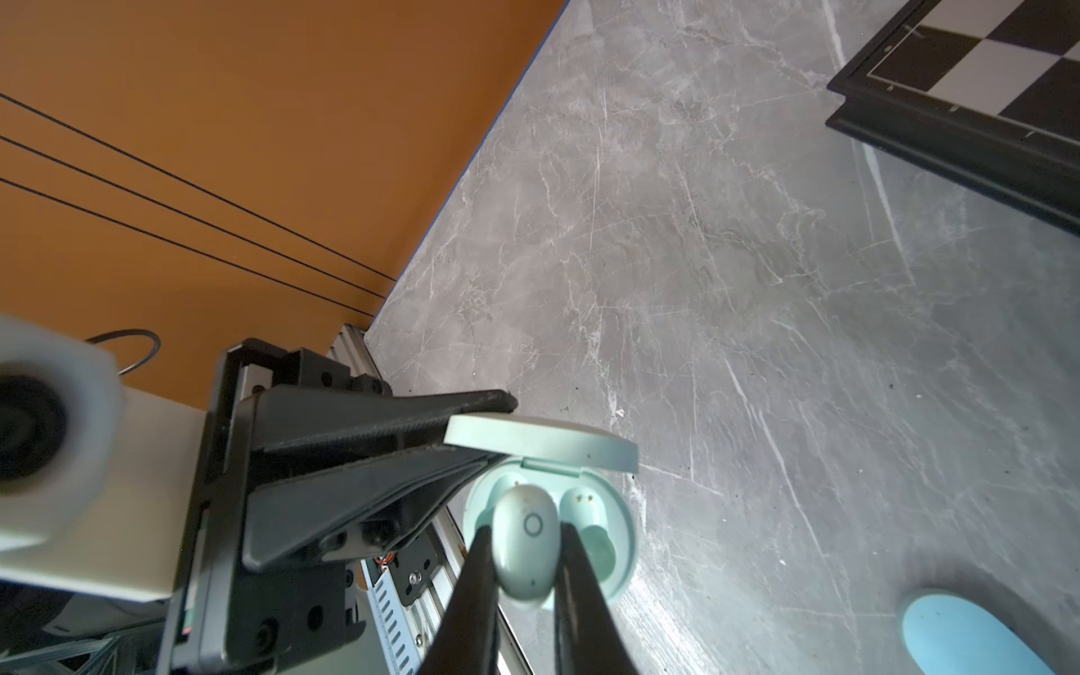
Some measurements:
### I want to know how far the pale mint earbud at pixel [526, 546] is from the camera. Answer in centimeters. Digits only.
7.7

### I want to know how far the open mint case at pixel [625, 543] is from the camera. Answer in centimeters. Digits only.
11.4

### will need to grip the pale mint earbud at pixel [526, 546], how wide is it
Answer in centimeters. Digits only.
1.4

